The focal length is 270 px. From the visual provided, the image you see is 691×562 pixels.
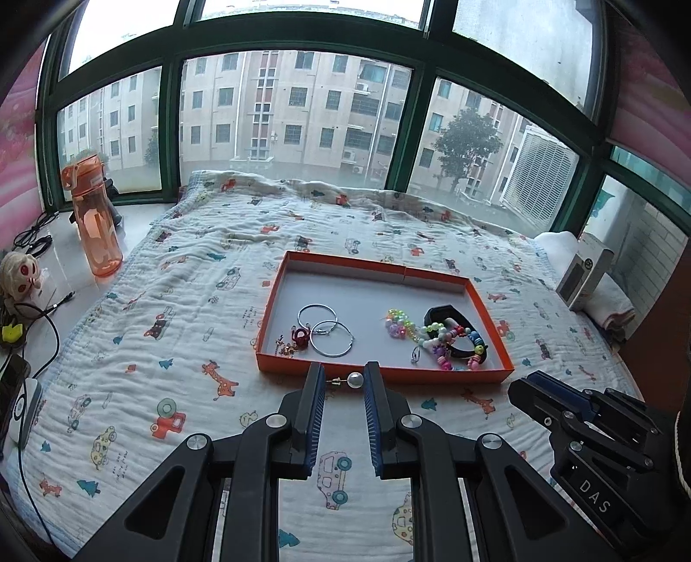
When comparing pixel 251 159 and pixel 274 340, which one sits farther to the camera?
pixel 251 159

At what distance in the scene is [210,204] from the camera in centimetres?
51.7

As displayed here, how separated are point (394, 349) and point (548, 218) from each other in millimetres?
811

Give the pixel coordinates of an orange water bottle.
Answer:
(93, 220)

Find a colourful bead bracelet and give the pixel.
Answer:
(445, 340)

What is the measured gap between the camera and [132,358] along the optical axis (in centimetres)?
22.8

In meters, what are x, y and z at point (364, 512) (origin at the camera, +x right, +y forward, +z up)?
(0.015, 0.167, -0.174)

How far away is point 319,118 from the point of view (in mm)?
516

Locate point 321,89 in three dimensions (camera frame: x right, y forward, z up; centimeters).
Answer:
(-5.7, 46.7, 48.6)

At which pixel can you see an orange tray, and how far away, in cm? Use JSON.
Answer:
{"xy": [403, 375], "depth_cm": 26.3}

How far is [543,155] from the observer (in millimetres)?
544

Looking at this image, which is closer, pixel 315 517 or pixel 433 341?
pixel 315 517

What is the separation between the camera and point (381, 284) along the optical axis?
1.330 feet

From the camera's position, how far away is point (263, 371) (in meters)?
0.26

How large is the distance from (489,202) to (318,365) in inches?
30.19

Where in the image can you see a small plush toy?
(19, 274)

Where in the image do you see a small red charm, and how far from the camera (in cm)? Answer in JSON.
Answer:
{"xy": [299, 336], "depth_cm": 29.0}

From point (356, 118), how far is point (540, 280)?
1.962ft

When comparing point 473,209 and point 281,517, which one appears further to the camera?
point 473,209

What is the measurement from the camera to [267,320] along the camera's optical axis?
29.0 cm

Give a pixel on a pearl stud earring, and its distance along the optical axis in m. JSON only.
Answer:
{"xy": [356, 379], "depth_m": 0.133}

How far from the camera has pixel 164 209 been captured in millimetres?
540
